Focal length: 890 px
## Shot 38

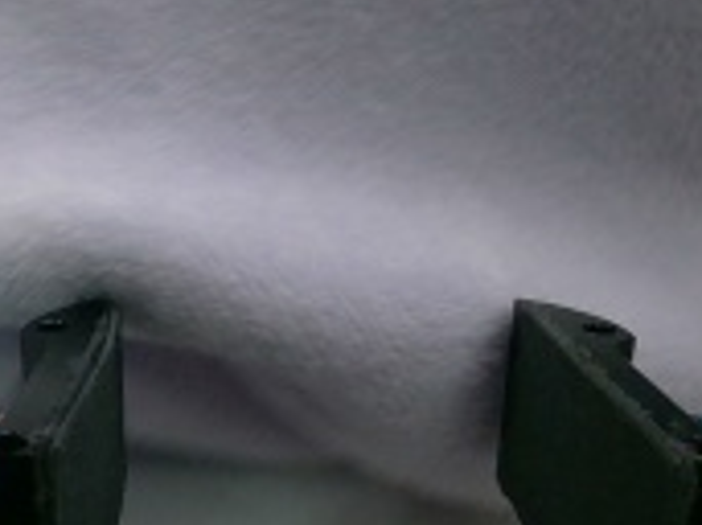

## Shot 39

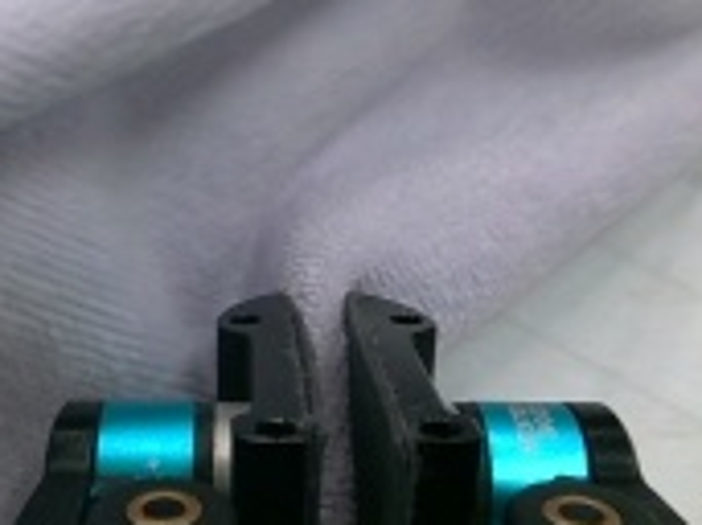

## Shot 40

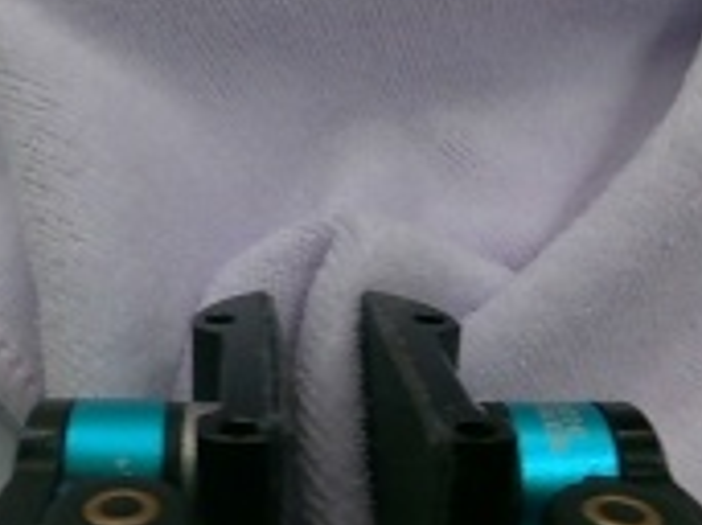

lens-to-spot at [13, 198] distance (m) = 0.110
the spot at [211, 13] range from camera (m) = 0.124
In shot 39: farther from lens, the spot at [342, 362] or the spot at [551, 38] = spot at [551, 38]
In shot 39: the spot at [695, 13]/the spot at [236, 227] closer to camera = spot at [236, 227]
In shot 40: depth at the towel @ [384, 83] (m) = 0.137
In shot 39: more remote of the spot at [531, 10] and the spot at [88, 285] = spot at [531, 10]
